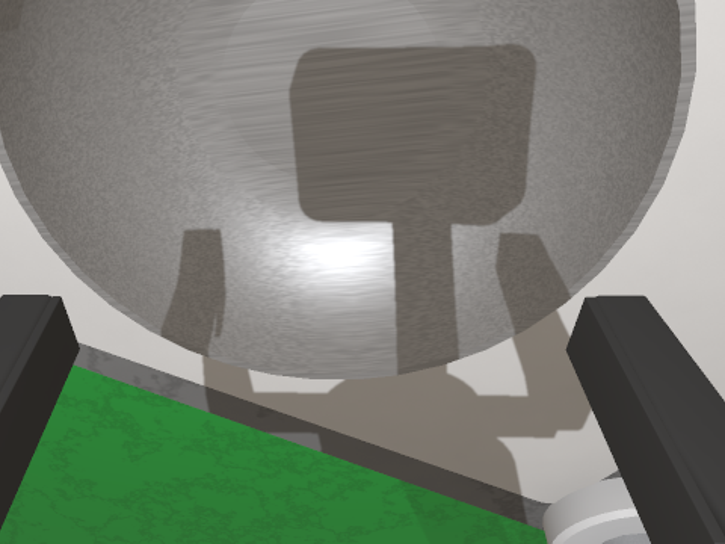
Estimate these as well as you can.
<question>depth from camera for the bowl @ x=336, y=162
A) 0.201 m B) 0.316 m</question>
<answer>A</answer>
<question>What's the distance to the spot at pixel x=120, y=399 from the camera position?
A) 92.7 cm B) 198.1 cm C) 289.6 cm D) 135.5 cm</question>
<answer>D</answer>
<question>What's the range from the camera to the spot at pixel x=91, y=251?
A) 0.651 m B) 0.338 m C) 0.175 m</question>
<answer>C</answer>
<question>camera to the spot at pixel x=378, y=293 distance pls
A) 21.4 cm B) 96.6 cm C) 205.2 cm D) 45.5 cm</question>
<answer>A</answer>
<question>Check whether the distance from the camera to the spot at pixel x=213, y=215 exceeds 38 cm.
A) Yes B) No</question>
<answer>B</answer>
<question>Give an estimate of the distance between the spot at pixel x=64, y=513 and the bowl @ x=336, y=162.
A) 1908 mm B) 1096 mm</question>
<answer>A</answer>
